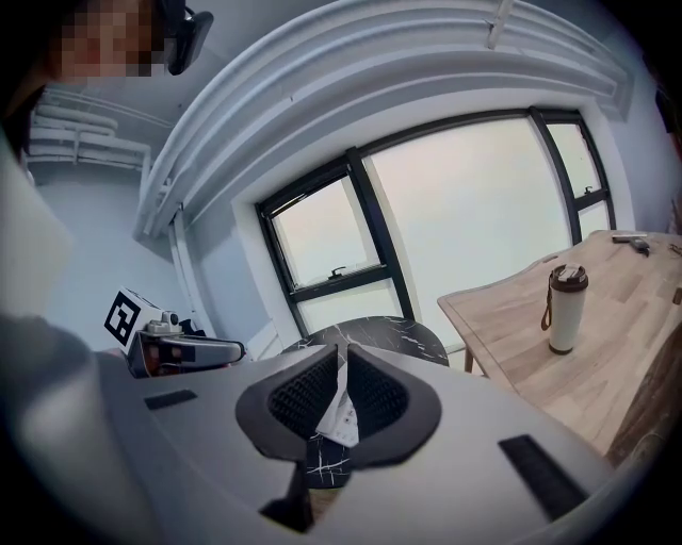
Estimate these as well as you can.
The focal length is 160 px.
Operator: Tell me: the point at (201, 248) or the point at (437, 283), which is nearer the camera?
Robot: The point at (437, 283)
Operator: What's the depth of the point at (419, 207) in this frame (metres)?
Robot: 1.020 m
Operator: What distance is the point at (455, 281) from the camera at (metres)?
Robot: 1.020 m
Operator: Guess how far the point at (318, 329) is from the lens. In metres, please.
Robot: 1.412 m
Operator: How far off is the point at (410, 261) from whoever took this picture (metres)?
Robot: 1.101 m
